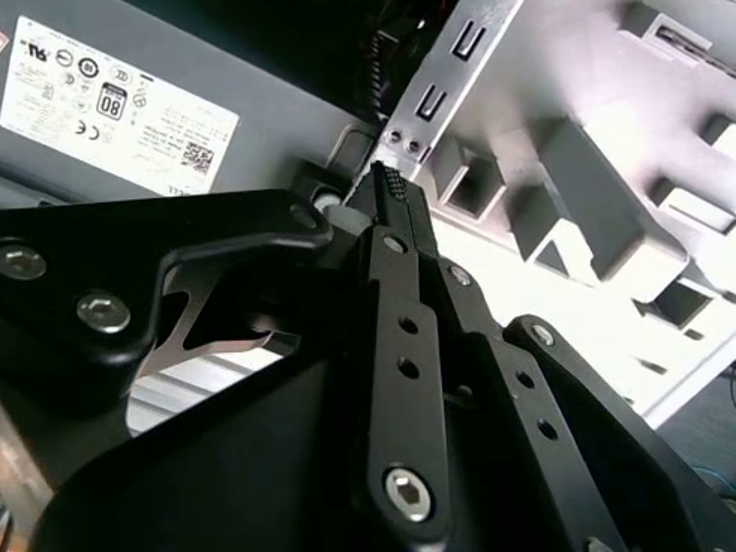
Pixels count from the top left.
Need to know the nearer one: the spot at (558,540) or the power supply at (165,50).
spot at (558,540)
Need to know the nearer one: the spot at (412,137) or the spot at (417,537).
spot at (417,537)
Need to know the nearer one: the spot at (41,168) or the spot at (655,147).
spot at (41,168)
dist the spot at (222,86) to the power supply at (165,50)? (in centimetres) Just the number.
2.1
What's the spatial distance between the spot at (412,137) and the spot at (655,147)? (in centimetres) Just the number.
24.1
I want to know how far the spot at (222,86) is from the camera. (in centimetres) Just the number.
19.6
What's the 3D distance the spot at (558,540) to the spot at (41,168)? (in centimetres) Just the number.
21.4
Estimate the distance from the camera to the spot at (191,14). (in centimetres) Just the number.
20.2
